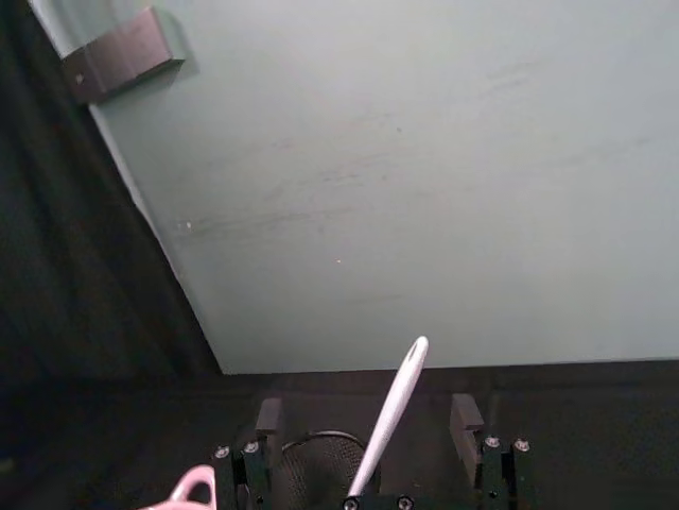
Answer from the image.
point <554, 38> camera depth: 567 millimeters.
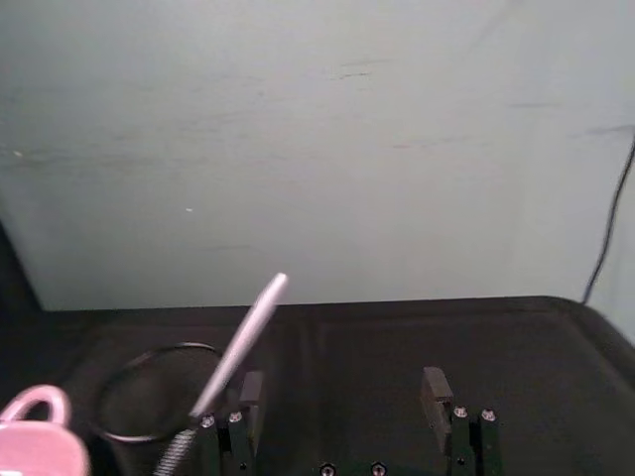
the spoon at <242, 336> camera depth: 249 millimeters.
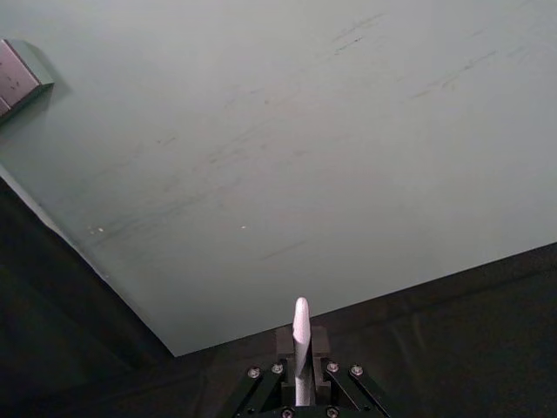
the spoon handle at <300, 344> camera depth: 148 millimeters.
